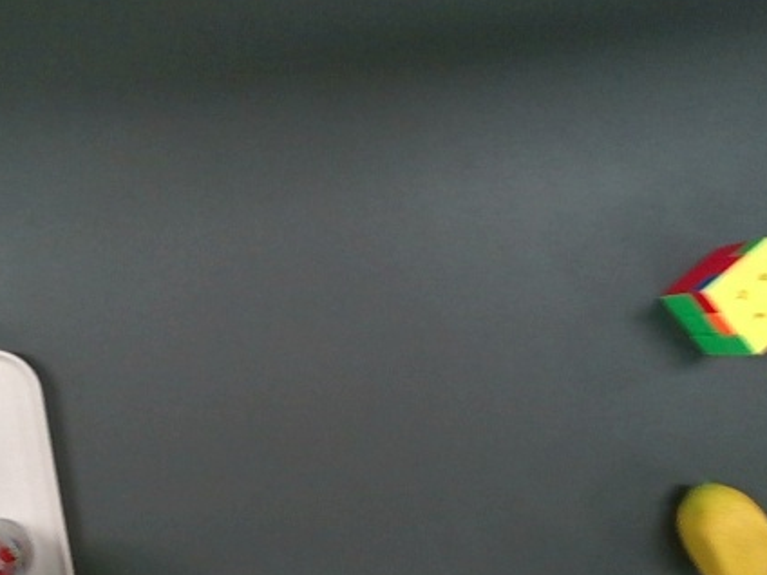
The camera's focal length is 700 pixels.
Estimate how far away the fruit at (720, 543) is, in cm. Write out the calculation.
Physical size ≈ 5.9 cm
Endpoints: (691, 563), (765, 514)
Size in pixels = √((765 - 691)² + (563 - 514)²) = 89 px
Depth = focal length × physical size / size in pixels = 700 × 5.9 / 89 = 46.4 cm
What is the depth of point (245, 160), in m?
0.491
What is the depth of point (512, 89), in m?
0.491
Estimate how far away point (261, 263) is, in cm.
49.6
